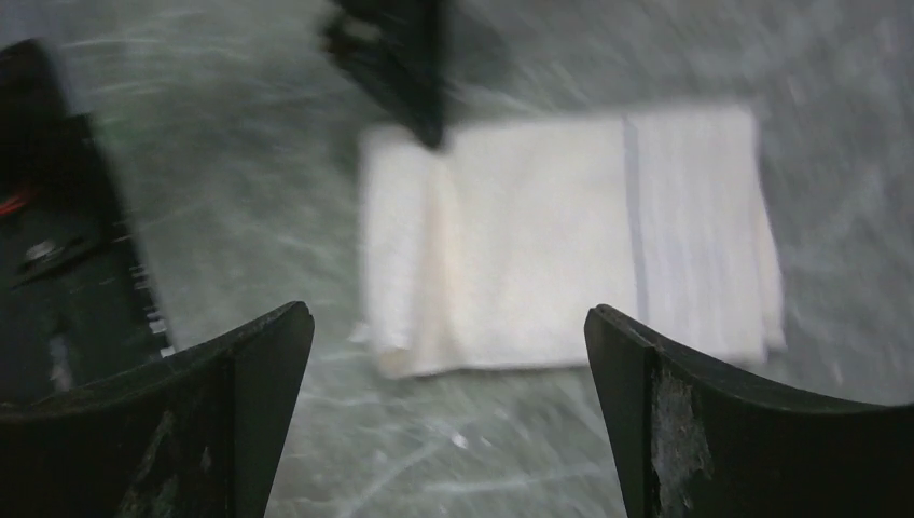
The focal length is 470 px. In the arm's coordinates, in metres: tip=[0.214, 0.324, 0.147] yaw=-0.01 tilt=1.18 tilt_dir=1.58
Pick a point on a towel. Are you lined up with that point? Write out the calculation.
Towel: at (569, 213)
Spot straight below the gripper: (470, 356)
Gap right in the picture ~ 0.062 m
Gap up in the picture ~ 0.087 m
Picture right, in the arm's axes = (cos(yaw), sin(yaw)) = (cos(-0.01), sin(-0.01)) = (1.000, -0.010)
Picture up, in the arm's axes = (-sin(yaw), cos(yaw)) = (0.010, 1.000)
Move = gap right * picture right + gap up * picture up = 0.062 * (1.000, -0.010) + 0.087 * (0.010, 1.000) = (0.063, 0.086) m
Goal = tip + move = (0.214, 0.324) + (0.063, 0.086) = (0.277, 0.410) m
Distance to move = sqrt(0.063**2 + 0.086**2) = 0.107 m
Lined up (within 0.02 m)? 0.107 >= 0.02, so no
